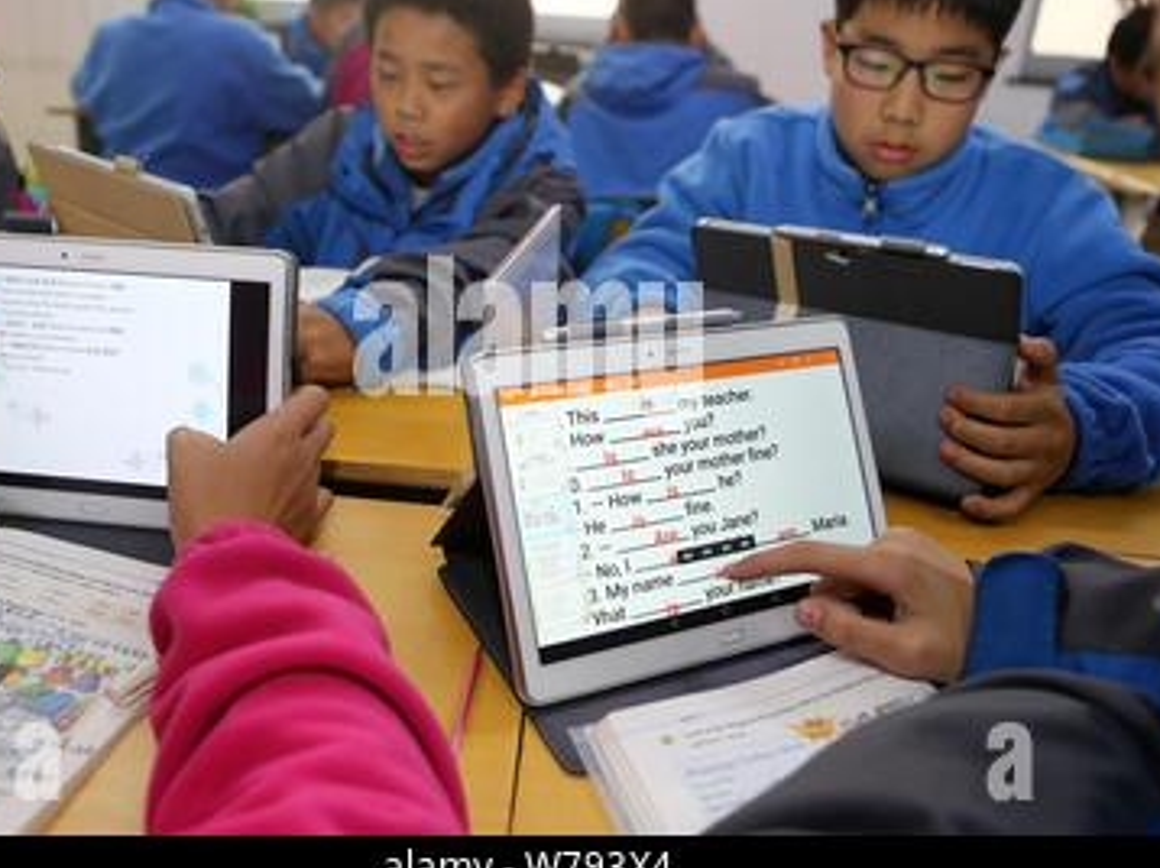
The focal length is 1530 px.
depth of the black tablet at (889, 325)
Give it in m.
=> About 1.08 meters.
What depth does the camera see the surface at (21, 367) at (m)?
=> The depth is 1.01 meters.
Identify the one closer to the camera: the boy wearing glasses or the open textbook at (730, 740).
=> The open textbook, by the look of it.
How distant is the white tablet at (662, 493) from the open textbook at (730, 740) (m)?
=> Looks like 0.15 meters.
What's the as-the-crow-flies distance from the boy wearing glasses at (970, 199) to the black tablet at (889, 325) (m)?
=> approx 0.40 meters
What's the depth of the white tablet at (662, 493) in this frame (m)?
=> Estimated at 0.91 meters.
